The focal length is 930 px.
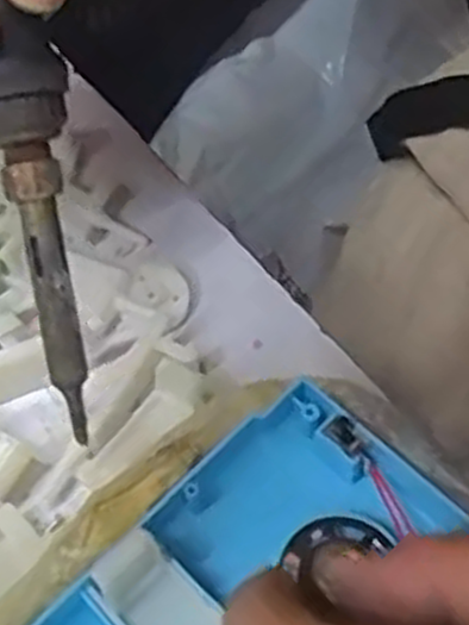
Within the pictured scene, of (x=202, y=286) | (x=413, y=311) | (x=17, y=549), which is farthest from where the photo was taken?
(x=413, y=311)

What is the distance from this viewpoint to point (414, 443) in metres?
0.239

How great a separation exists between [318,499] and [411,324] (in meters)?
0.168

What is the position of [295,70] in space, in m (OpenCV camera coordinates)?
(0.051, -0.201, 0.760)

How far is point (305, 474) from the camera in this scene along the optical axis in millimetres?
239

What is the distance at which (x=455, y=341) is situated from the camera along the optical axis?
1.212 ft

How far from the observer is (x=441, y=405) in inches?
14.33

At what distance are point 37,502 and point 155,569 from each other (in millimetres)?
65

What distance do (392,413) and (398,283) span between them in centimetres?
17.2

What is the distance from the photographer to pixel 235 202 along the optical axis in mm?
739

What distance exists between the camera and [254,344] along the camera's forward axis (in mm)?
295

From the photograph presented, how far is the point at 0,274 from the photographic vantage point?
306 millimetres

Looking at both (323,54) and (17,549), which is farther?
(323,54)

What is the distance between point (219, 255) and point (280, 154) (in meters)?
0.457

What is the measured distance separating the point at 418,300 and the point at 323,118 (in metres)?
0.406

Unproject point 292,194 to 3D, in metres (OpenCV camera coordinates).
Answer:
(0.047, -0.098, 0.764)

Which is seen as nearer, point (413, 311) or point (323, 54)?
point (413, 311)

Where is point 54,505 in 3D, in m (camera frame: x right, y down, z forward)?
(-0.051, 0.054, 0.272)

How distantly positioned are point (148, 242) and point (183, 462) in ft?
0.345

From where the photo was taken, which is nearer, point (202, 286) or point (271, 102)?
point (202, 286)

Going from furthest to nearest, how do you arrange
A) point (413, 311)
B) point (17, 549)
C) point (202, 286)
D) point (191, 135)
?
point (191, 135), point (413, 311), point (202, 286), point (17, 549)

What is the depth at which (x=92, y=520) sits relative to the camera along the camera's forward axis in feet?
0.737

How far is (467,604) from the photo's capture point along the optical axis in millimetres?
180
